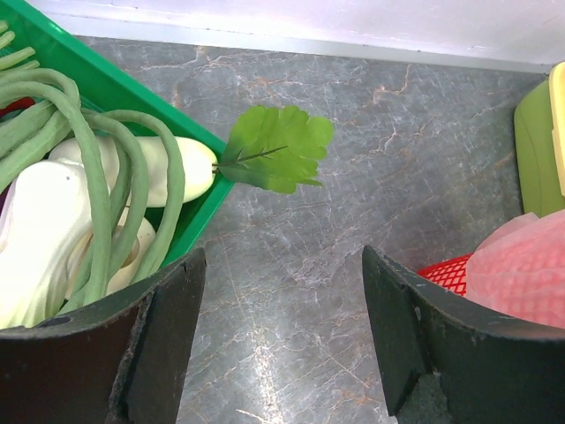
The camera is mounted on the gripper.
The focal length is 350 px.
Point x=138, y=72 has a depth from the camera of 339 mm.
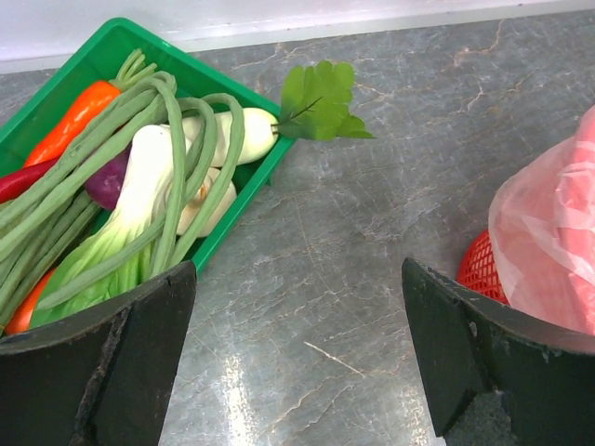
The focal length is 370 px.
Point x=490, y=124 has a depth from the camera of 445 mm.
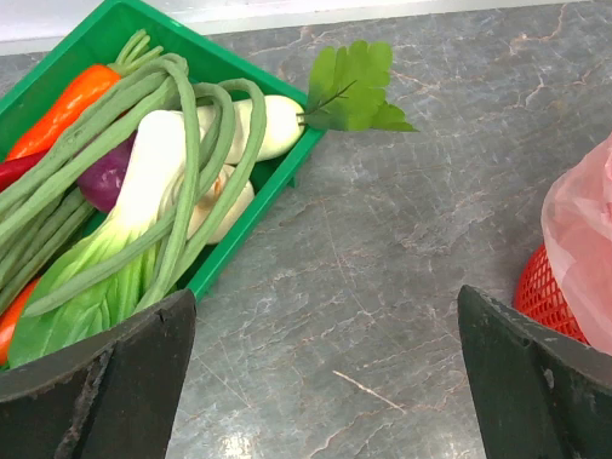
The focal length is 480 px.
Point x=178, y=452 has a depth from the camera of 377 mm.
